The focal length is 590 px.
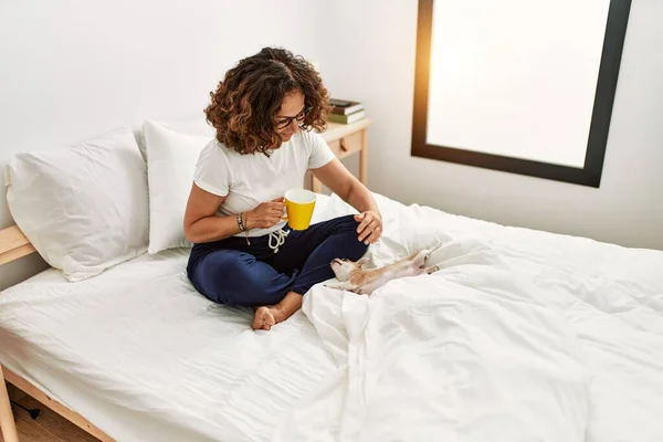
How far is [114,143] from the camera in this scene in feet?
6.29

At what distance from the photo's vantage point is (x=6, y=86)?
171 centimetres

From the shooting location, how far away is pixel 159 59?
2137 mm

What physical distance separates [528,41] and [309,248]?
1.42 m

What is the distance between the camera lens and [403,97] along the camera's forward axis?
2.88 metres

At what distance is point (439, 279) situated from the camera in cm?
156

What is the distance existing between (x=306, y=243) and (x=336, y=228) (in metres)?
0.11

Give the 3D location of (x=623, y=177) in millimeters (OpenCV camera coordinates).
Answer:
(1207, -180, 2420)

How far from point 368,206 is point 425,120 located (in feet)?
3.52

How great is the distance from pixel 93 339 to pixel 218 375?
1.22 ft

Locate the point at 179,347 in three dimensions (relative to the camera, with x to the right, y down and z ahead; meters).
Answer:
(-0.38, 0.31, 1.45)

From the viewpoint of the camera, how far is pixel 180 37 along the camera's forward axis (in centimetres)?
220

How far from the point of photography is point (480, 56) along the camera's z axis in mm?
2656

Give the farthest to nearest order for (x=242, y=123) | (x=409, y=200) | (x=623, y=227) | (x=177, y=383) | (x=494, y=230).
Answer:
(x=409, y=200), (x=623, y=227), (x=494, y=230), (x=242, y=123), (x=177, y=383)

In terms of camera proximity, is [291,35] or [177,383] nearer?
[177,383]

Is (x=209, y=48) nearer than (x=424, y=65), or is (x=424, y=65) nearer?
(x=209, y=48)

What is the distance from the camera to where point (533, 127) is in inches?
104

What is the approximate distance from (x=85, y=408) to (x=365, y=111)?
2.05m

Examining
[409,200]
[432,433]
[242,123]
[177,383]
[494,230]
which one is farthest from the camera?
[409,200]

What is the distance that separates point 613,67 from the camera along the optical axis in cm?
230

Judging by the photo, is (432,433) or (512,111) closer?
(432,433)

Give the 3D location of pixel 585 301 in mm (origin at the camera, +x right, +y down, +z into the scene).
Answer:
(679, 214, 1568)

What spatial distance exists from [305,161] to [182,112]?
68 centimetres
